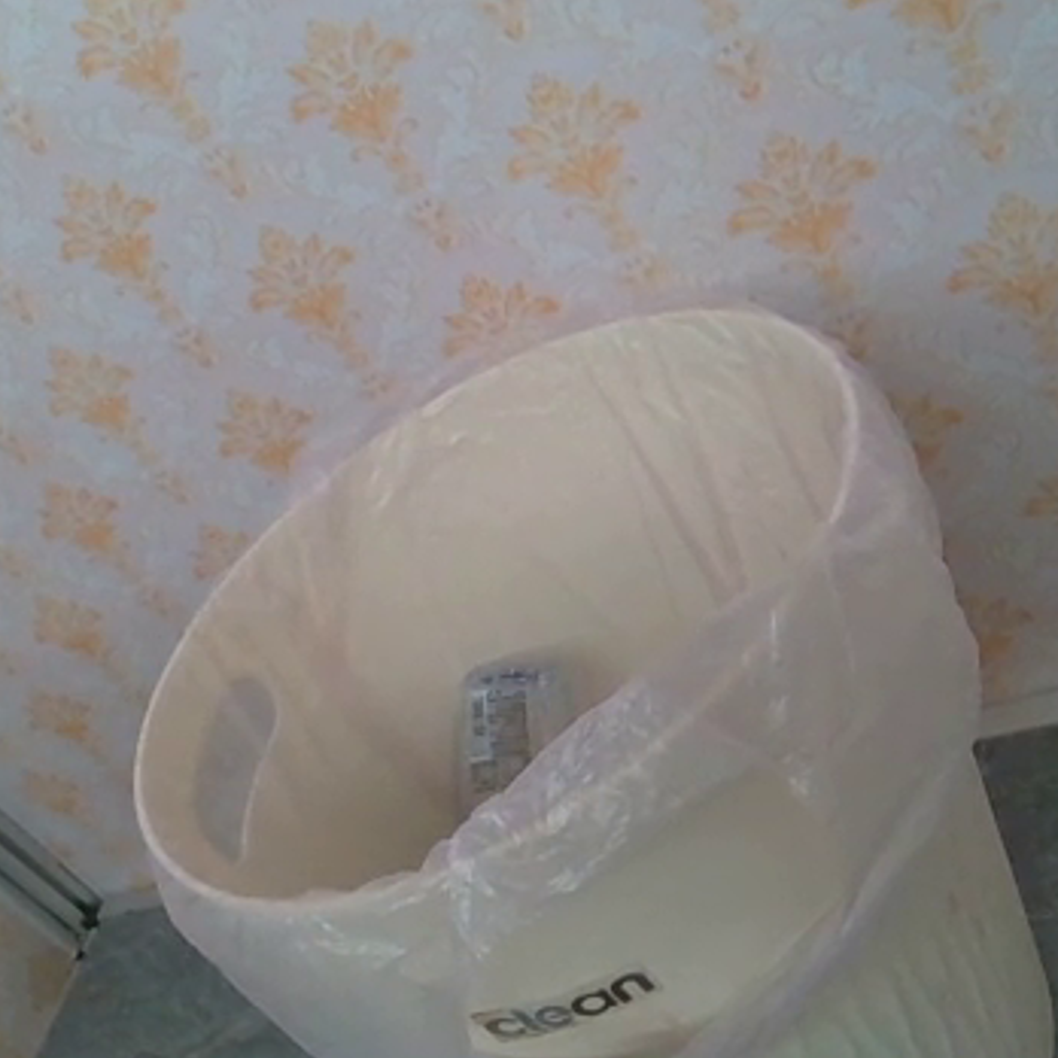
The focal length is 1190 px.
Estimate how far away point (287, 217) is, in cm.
53.1
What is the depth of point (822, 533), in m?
0.275
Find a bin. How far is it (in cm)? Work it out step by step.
Pixel: (712, 977)
Opposite edges: (210, 957), (975, 725)
Size in the image = sqrt((975 - 210)^2 + (957 - 725)^2) = 799 px
True size ≈ 20.6 cm
Depth = focal length * true size / size in the image = 1190 * 20.6 / 799 = 30.7 cm
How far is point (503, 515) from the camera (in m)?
0.511
